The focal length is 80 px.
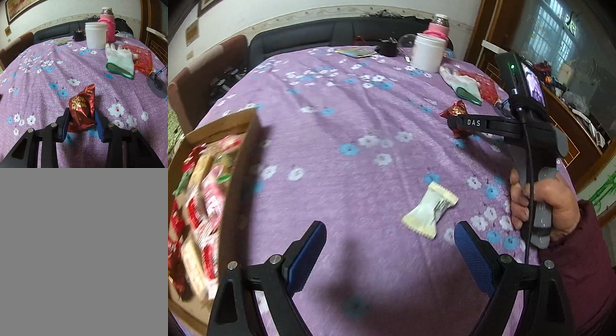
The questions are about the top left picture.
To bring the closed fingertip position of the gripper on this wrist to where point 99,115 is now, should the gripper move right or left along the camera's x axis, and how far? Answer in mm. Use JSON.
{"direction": "right", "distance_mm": 23}

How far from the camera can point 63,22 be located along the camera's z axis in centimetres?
115.0

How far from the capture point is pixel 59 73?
0.653 ft

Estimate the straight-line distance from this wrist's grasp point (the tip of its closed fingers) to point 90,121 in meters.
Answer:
0.034

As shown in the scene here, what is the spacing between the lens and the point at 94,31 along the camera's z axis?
22.8 centimetres

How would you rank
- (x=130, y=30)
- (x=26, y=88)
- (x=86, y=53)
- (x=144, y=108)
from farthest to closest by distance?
(x=130, y=30), (x=86, y=53), (x=26, y=88), (x=144, y=108)

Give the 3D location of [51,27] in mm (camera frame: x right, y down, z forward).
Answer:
(-594, -1085, 1122)

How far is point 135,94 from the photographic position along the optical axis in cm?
13.7

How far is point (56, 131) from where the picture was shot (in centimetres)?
6.7

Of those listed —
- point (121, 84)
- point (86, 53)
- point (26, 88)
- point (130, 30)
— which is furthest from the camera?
point (130, 30)

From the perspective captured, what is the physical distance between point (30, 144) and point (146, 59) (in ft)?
1.053

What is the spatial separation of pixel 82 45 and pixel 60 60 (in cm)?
14.5

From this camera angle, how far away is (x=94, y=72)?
18.2 cm

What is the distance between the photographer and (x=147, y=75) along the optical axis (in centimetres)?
16.9

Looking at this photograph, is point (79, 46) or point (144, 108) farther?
point (79, 46)

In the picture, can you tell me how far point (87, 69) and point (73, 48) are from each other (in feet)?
0.545

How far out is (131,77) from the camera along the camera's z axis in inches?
6.44

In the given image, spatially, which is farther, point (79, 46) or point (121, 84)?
point (79, 46)

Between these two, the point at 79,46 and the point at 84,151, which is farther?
the point at 79,46

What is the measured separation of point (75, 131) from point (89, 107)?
4.2 centimetres

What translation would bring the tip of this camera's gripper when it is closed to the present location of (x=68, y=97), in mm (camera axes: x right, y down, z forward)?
(-27, -20, 24)

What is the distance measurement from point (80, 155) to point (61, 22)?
173.9 cm

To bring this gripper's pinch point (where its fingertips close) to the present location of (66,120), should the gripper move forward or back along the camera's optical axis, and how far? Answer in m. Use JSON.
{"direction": "back", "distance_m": 0.041}

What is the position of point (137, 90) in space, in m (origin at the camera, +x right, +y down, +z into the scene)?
(0.117, 0.012, 0.143)

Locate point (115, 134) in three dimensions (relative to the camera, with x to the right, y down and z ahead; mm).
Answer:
(30, 46, 59)

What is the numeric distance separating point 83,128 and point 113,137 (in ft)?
0.166

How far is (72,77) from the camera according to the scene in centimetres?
18.4
